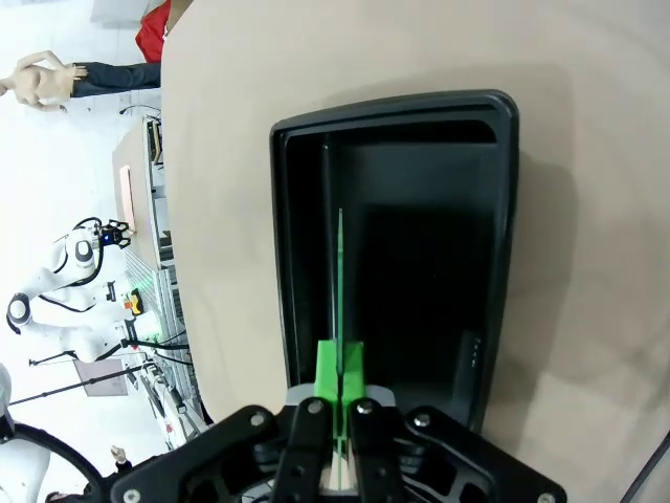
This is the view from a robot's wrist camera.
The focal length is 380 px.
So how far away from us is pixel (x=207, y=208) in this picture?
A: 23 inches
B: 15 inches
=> B: 15 inches
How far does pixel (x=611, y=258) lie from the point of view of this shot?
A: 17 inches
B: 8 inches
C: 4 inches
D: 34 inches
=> C: 4 inches
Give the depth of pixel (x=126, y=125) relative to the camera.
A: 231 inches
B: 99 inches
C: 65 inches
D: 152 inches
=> B: 99 inches
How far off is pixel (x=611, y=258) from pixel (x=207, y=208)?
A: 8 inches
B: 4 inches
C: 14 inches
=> C: 14 inches
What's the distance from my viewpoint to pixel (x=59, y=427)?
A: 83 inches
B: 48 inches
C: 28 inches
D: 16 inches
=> A: 83 inches
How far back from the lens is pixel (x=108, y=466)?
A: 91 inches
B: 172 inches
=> A: 91 inches
